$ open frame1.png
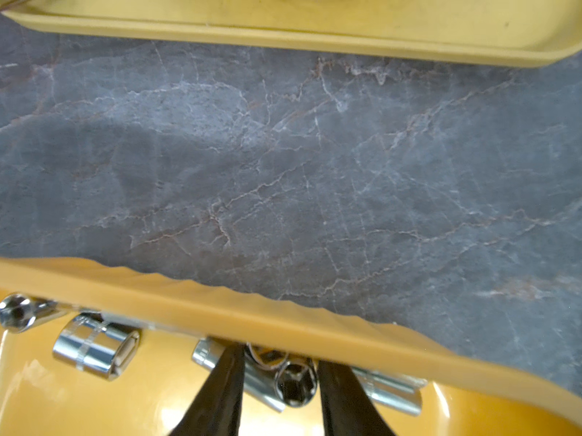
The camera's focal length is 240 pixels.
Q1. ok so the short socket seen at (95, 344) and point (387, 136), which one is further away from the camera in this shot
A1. point (387, 136)

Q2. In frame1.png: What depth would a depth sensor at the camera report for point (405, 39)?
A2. 12.5 cm

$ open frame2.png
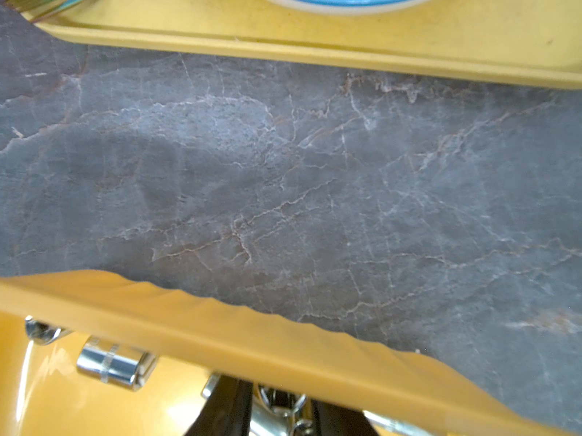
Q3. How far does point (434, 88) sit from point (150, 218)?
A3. 15.6 cm

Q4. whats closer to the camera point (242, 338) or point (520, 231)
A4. point (242, 338)

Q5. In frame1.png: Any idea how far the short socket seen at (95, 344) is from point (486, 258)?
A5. 18.4 cm

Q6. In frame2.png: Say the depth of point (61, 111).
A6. 12.3 cm

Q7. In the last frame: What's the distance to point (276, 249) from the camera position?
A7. 12.1 cm

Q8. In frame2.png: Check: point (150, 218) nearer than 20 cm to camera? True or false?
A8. true

